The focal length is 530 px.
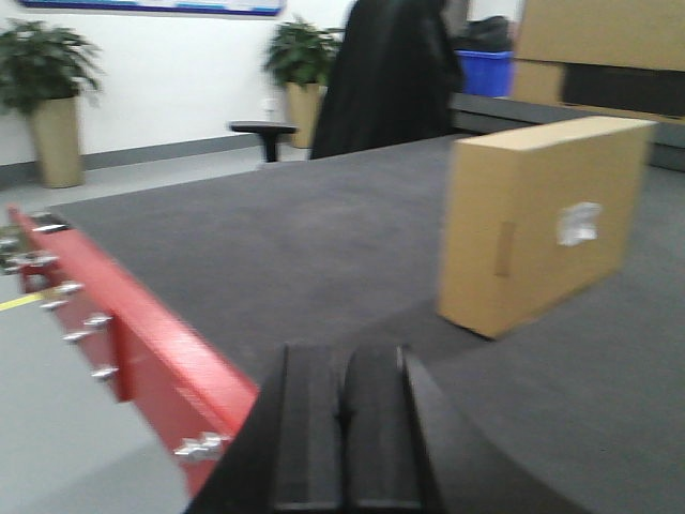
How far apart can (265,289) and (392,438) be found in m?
0.431

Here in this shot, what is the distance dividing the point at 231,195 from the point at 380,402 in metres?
0.705

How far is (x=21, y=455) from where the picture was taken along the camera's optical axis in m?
1.180

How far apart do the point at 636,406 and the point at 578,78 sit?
90.6cm

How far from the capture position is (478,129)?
4.157ft

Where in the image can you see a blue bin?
[484,73]

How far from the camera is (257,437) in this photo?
85mm

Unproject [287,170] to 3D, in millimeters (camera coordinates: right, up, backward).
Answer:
(-93, 119, -910)

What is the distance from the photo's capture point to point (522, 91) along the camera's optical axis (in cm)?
120.5

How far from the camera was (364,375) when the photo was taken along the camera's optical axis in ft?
0.332

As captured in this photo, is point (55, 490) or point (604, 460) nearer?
point (604, 460)

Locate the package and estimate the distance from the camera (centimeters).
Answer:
(541, 220), 41.9 centimeters

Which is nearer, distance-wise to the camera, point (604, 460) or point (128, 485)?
point (604, 460)

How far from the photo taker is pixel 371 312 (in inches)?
18.65

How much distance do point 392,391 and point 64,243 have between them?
1.891 ft

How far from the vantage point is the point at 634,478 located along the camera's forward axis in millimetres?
304

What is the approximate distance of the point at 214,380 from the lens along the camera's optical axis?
363mm

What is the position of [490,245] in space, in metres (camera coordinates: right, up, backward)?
(0.114, -0.004, -0.406)
